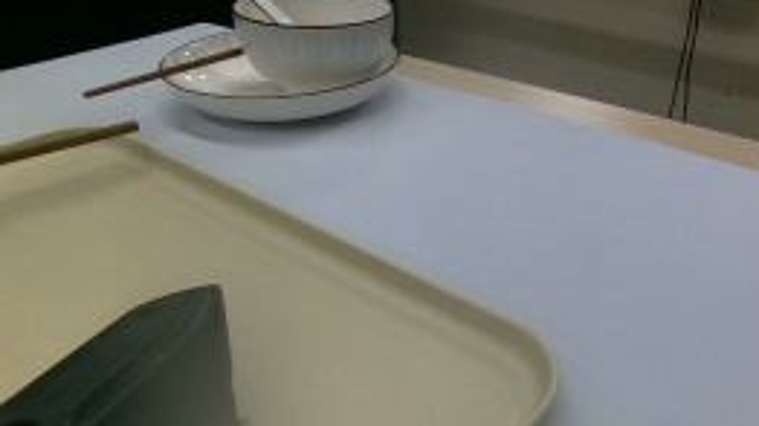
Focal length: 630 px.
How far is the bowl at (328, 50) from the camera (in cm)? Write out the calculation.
True span ≈ 11.1 cm
Edges: (238, 37), (392, 37)
Span in the image = 392 − 238 = 154 px
Distance = focal length × true span ÷ span in the image = 630 × 11.1 ÷ 154 = 45.4 cm
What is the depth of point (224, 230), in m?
0.335
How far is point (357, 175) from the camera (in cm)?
39.8
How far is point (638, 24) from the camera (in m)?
1.635
